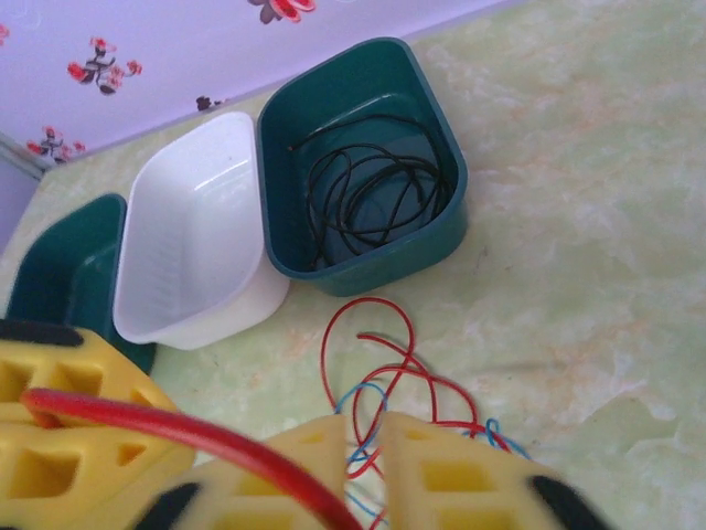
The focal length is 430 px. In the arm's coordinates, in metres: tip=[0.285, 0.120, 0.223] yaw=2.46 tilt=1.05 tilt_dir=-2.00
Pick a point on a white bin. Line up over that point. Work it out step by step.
White bin: pixel (188, 254)
Spot straight below the gripper: (509, 496)
Offset right in the picture ≈ -0.295 m
Offset up in the picture ≈ 0.251 m
Picture right, in the arm's axes = (cos(yaw), sin(yaw)) = (cos(2.46), sin(2.46)) = (-0.777, 0.630)
Picture up, in the arm's axes = (-sin(yaw), cos(yaw)) = (-0.630, -0.777)
Move = offset right * picture right + offset up * picture up = -0.295 * (-0.777, 0.630) + 0.251 * (-0.630, -0.777) = (0.071, -0.381) m
Target = tip + move = (0.285, 0.120) + (0.071, -0.381) = (0.356, -0.261) m
Length of the move = sqrt(0.071^2 + (-0.381)^2) = 0.388 m
Already lined up (within 0.02 m)? 0.388 >= 0.02, so no
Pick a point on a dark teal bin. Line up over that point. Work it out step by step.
Dark teal bin: pixel (380, 265)
Spot straight below the gripper: (509, 496)
Offset right in the picture ≈ -0.055 m
Offset up in the picture ≈ 0.150 m
Picture right, in the arm's axes = (cos(yaw), sin(yaw)) = (cos(2.46), sin(2.46)) = (-0.777, 0.630)
Picture up, in the arm's axes = (-sin(yaw), cos(yaw)) = (-0.630, -0.777)
Move = offset right * picture right + offset up * picture up = -0.055 * (-0.777, 0.630) + 0.150 * (-0.630, -0.777) = (-0.052, -0.151) m
Target = tip + move = (0.285, 0.120) + (-0.052, -0.151) = (0.233, -0.031) m
Length of the move = sqrt((-0.052)^2 + (-0.151)^2) = 0.160 m
Already lined up (within 0.02 m)? 0.160 >= 0.02, so no
